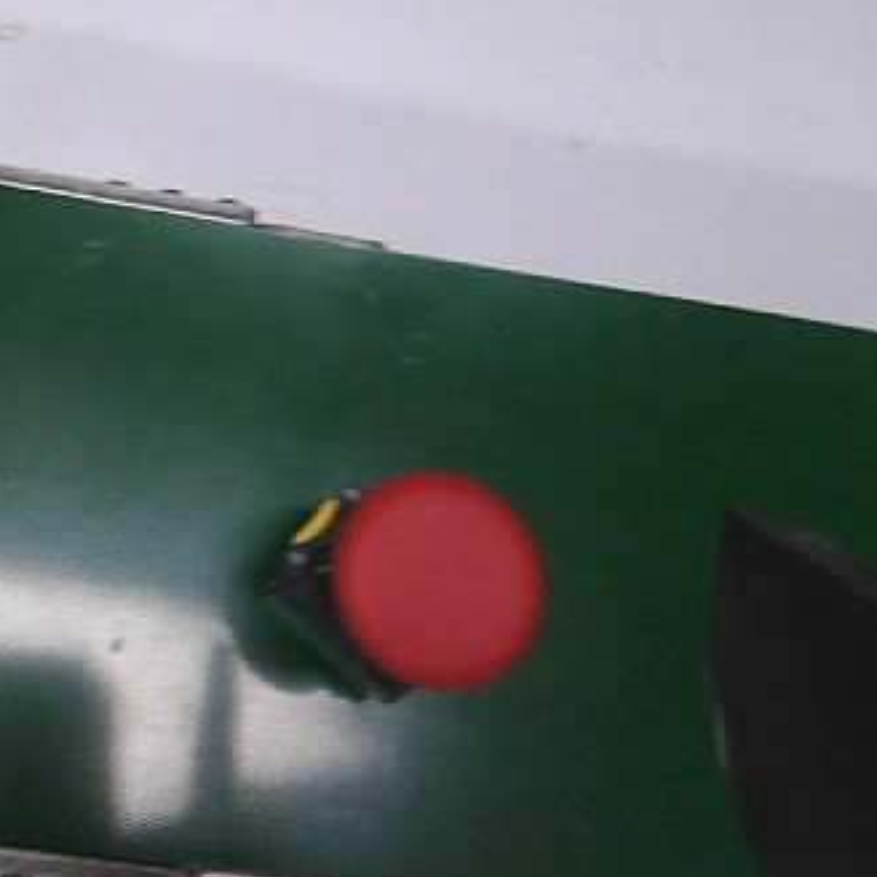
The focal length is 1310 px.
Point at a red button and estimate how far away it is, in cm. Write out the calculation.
Pixel: (442, 568)
Edge pixels: (439, 474), (439, 685)
Size in pixels = 685 − 474 = 211 px
Actual size ≈ 3.5 cm
Distance from the camera = focal length × actual size ÷ size in pixels = 1310 × 3.5 ÷ 211 = 21.7 cm
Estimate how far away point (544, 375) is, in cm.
32.3
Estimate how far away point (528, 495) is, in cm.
31.5
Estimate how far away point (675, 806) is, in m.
0.301
